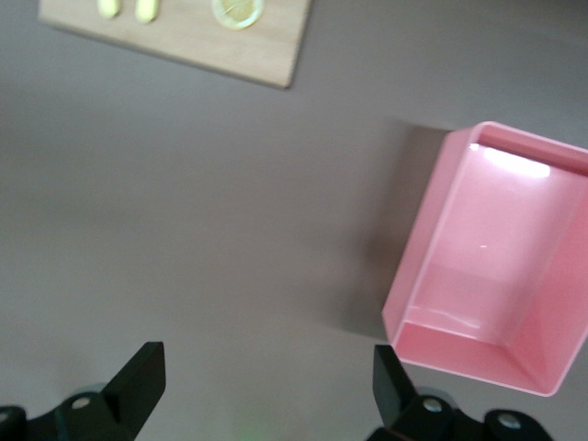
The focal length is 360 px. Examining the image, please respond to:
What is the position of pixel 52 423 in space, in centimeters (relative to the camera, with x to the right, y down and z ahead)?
(-6.8, 5.6, 9.9)

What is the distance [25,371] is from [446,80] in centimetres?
81.3

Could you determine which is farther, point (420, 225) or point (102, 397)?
point (420, 225)

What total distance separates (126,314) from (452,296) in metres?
0.524

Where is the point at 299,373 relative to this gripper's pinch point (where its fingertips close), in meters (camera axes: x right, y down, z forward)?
(0.015, 0.195, 0.432)

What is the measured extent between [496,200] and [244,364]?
47.4 cm

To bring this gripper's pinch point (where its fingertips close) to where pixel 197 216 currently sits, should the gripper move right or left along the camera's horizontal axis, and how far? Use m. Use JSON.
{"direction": "left", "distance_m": 0.137}

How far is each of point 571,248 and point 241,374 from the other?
0.550 meters

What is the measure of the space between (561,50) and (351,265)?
41.3 centimetres

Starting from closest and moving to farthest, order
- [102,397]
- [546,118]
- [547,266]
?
[102,397]
[546,118]
[547,266]

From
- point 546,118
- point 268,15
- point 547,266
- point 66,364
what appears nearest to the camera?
point 268,15

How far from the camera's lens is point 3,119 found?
0.503 m

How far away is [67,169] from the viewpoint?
519mm

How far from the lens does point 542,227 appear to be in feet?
1.752

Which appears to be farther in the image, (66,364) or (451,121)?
(66,364)

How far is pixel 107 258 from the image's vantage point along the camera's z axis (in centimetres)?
55.1

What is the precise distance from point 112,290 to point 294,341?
0.303 metres

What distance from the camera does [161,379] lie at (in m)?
0.146

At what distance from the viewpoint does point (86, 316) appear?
0.575m

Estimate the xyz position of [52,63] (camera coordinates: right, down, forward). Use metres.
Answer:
(-0.336, -0.218, 0.485)

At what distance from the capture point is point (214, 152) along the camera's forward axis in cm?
51.2

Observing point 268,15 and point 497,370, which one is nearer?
point 268,15

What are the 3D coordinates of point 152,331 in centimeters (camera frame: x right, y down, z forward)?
(-23.5, 17.9, 58.0)

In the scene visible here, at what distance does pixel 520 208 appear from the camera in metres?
0.527

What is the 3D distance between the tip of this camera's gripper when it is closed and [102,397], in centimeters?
7.5

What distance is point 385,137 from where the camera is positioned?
0.505m

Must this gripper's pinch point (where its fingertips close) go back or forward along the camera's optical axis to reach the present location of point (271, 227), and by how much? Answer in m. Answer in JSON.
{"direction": "forward", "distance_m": 0.374}
